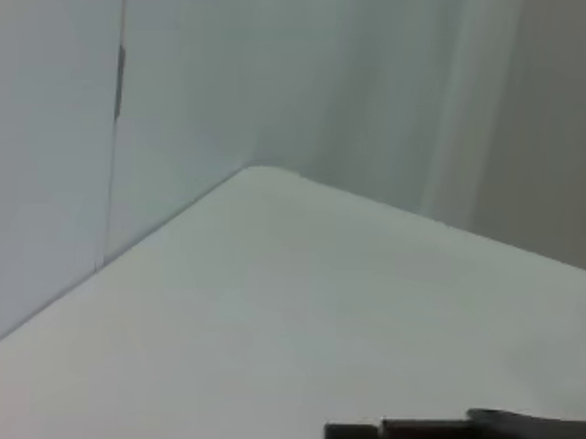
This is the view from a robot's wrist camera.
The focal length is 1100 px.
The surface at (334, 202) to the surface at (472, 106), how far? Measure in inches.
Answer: 25.1
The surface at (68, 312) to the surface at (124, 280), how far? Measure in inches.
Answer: 1.9
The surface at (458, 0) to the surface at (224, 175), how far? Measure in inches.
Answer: 19.6
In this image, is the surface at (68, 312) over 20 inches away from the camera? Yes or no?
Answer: Yes.
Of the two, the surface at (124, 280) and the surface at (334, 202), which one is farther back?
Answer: surface at (334, 202)
